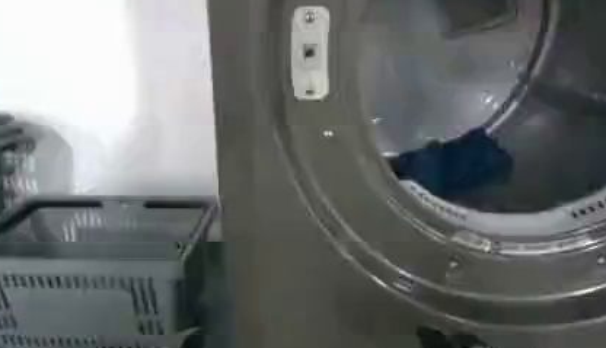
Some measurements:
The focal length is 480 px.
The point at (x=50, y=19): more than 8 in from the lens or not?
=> nope
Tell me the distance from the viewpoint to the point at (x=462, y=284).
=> around 1.9 in
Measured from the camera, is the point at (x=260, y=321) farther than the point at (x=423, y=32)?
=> nope
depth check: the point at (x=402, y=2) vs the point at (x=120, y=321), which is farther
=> the point at (x=402, y=2)
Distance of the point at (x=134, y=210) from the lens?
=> around 3.5 in
